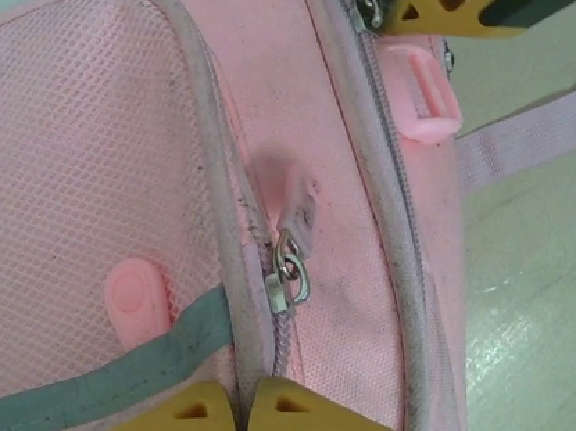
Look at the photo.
distance camera the surface at [244, 35]
Roughly is fine. Answer: 149 millimetres
Range to the surface at [96, 182]? Roughly is fine. Answer: 114 millimetres
For the log: distance between the surface at [174, 162] and the surface at [161, 179]? Roughly is fine. Answer: 4 millimetres
